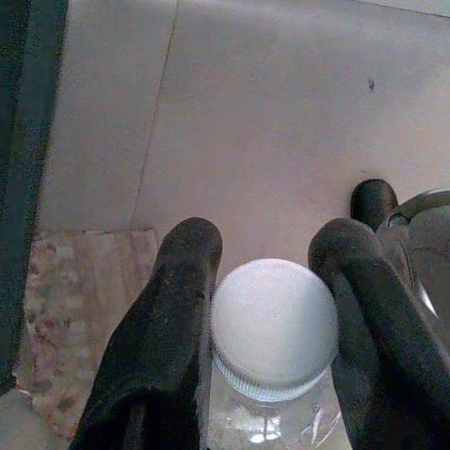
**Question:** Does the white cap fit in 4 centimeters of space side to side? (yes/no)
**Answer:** Yes

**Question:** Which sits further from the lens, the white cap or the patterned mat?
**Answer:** patterned mat

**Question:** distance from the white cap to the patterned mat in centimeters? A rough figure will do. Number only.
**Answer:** 69

